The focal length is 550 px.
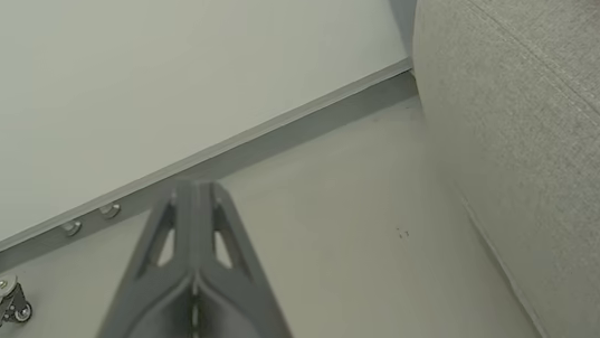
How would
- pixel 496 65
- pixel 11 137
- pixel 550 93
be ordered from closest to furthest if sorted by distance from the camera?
1. pixel 550 93
2. pixel 496 65
3. pixel 11 137

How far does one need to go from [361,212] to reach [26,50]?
1.669 feet

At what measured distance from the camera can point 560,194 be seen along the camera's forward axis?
1.049 ft

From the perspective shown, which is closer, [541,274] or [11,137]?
[541,274]

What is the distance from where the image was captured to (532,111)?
343 mm

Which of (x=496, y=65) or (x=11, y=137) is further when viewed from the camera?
(x=11, y=137)

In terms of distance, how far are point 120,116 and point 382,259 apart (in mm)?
422

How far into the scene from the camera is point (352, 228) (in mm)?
735

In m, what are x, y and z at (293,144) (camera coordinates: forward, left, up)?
(0.917, 0.012, 0.039)

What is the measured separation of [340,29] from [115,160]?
1.289 feet

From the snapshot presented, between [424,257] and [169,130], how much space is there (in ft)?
1.323

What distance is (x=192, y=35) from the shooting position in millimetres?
748

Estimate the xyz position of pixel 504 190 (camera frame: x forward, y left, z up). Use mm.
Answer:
(387, -127, -13)

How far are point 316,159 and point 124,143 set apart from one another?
0.299 m

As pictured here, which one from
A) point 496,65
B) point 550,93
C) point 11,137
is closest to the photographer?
point 550,93

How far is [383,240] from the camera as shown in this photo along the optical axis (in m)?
0.707

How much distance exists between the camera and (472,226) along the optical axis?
2.206ft

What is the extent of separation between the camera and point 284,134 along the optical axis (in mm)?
941

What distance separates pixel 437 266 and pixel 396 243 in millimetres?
59

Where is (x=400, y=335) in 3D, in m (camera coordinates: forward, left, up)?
(0.605, -0.100, -0.170)

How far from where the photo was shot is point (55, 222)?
2.917 ft

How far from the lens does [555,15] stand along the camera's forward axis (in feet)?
1.151
